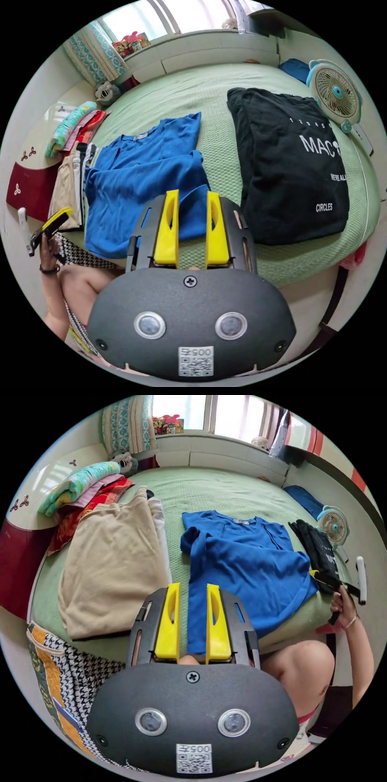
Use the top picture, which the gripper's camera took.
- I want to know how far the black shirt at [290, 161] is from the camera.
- Around 5.3in
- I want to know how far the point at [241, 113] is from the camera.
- Around 7.6in
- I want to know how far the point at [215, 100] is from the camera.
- Around 12.5in
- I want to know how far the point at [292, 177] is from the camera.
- Around 5.0in
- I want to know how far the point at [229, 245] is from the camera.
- Around 2.6in
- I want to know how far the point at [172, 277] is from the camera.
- Around 1.8in
